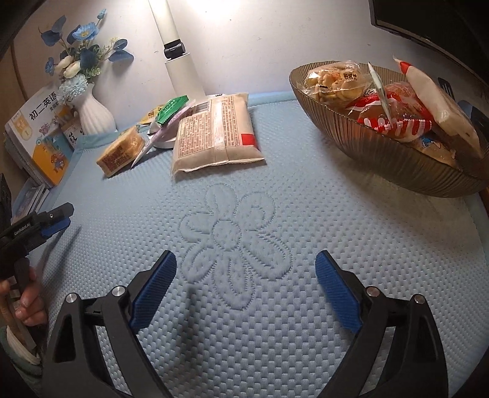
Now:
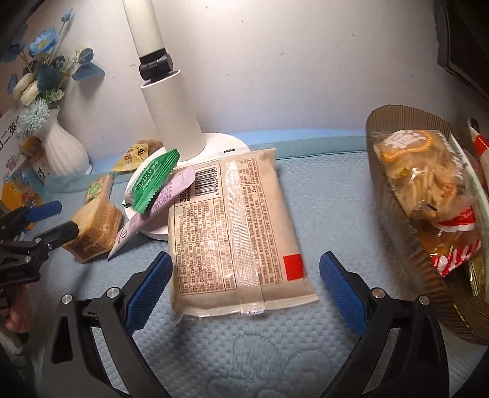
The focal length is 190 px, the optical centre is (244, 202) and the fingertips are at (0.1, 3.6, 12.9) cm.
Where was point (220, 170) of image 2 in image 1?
[211, 102]
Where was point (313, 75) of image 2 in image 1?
[282, 52]
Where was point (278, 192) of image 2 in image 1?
[244, 110]
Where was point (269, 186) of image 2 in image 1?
[238, 106]
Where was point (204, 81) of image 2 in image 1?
[207, 62]
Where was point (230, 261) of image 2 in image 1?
[209, 136]
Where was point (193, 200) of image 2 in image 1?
[193, 115]
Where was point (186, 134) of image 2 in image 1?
[195, 93]
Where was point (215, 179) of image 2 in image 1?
[207, 105]
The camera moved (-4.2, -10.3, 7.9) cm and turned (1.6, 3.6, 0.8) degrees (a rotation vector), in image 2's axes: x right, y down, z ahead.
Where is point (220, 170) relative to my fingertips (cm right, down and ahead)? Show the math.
Match in image 1: (211, 102)
Lens distortion: too large to triangulate
Depth by eye: about 15.0 cm
Right of the camera = (x - centre x) * depth / focal length = (220 - 244) * 15.0 / 190 = -1.9 cm
Down from the camera = (y - centre y) * depth / focal length = (170 - 202) * 15.0 / 190 = -2.5 cm
Offset = (right, down, depth) - fingertips = (-1.9, -2.5, 15.0) - (0.1, 3.6, 12.9) = (-2.0, -6.1, 2.1) cm
Between the fingers? no
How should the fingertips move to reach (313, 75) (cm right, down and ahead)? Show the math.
Match in image 1: (282, 52)
Lens distortion: too large to triangulate
Depth by eye: about 20.2 cm
Right of the camera: about 9.3 cm
Down from the camera: about -17.1 cm
Offset = (right, down, depth) - fingertips = (9.3, -17.1, 20.2) - (0.1, 3.6, 12.9) = (9.2, -20.7, 7.3) cm
Between the fingers? no
